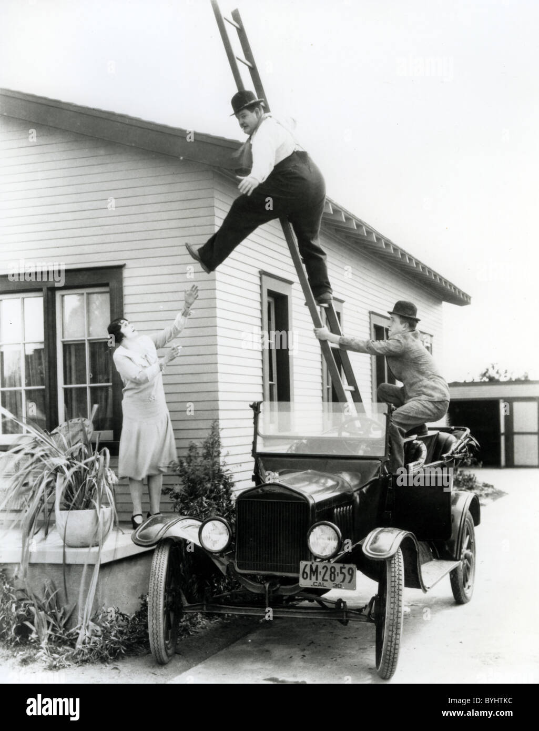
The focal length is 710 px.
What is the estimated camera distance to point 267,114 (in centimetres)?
523

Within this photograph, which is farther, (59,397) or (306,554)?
(59,397)

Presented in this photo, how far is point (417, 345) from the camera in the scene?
18.5 ft

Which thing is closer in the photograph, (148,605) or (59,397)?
(148,605)

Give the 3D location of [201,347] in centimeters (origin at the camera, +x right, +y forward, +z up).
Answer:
(-64, 661, 16)

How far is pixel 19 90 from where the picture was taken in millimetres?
6715

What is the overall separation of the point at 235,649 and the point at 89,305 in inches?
144

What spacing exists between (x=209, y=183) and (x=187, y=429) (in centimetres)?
231

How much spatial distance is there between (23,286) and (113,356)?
140 cm

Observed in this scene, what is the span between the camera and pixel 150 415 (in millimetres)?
6215

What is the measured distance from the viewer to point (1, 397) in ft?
23.2

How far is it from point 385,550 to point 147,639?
6.08 ft

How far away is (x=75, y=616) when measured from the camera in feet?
15.9

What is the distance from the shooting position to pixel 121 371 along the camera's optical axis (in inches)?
240

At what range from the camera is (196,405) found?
260 inches

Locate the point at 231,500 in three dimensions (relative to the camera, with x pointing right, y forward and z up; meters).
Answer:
(-0.33, 6.18, -1.18)

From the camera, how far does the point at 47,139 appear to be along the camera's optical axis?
7008 millimetres

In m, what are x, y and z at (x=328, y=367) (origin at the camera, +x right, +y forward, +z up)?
(0.46, 5.45, -0.01)

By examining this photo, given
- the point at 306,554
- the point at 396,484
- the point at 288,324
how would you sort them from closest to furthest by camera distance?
the point at 306,554 → the point at 396,484 → the point at 288,324

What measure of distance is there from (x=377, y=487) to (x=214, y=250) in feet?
7.61

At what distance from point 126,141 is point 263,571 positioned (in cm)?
421

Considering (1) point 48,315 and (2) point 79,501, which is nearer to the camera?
(2) point 79,501

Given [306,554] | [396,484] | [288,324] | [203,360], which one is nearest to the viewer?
[306,554]
